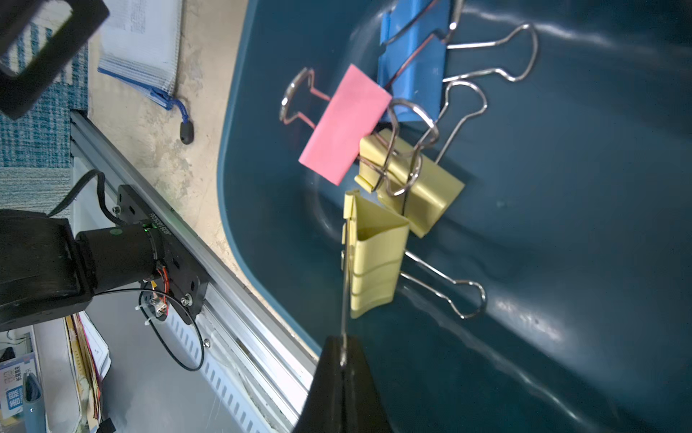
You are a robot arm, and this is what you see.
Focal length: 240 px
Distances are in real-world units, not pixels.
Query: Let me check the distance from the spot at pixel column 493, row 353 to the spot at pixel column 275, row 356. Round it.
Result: They're about 18 cm apart.
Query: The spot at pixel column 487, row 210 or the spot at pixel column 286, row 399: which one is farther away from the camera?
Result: the spot at pixel column 286, row 399
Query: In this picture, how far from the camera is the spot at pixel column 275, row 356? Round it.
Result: 22 cm from the camera.
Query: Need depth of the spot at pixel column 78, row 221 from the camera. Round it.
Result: Maybe 45 cm.
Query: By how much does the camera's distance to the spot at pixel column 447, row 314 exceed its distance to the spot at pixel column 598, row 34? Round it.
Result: 4 cm farther.
